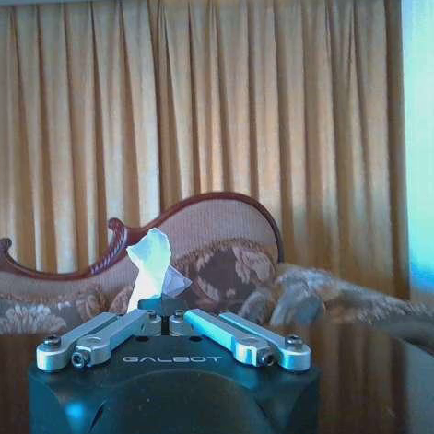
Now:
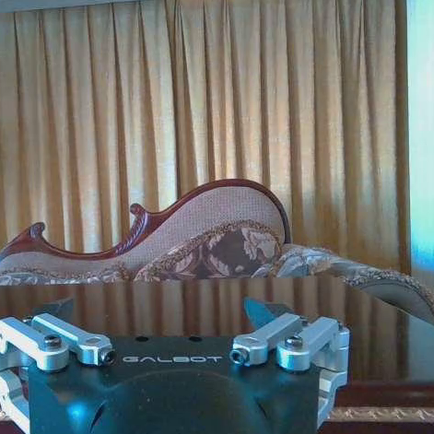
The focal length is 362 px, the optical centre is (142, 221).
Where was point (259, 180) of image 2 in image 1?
[248, 193]
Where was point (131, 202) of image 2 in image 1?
[109, 216]
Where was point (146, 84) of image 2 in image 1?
[126, 88]
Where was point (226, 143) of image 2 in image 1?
[212, 153]
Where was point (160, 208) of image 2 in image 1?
[142, 223]
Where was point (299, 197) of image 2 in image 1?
[290, 212]
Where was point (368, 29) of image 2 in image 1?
[358, 38]
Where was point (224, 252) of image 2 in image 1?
[213, 273]
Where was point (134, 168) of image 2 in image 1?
[112, 178]
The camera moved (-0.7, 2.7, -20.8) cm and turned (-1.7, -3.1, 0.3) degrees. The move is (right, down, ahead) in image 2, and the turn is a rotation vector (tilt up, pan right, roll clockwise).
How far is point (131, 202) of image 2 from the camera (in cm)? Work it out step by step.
Same point in image 1: (109, 216)
Lens distortion: small
Corrected for the turn = (109, 216) rotated by (1.7, 3.1, -0.3) degrees = (129, 205)
Disparity in y = 205 - 202 = 3 px, too small to triangulate
Depth by eye ≈ 249.5 cm
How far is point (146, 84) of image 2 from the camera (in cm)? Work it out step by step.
Same point in image 1: (126, 88)
Lens distortion: small
Corrected for the turn = (126, 88) rotated by (1.7, 3.1, -0.3) degrees = (145, 76)
Disparity in y = 76 - 84 = -8 px, too small to triangulate
Depth by eye ≈ 246.3 cm
